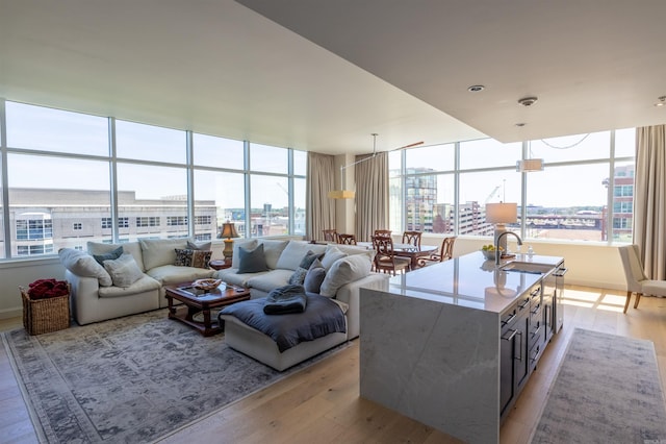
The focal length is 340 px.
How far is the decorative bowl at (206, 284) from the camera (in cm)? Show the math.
Edge pixels: (191, 284), (220, 284)
Actual span ≈ 35.3 cm
Apparent span = 220 − 191 = 29 px
Depth = focal length × actual span ÷ apparent span = 340 × 35.3 ÷ 29 = 413.9 cm
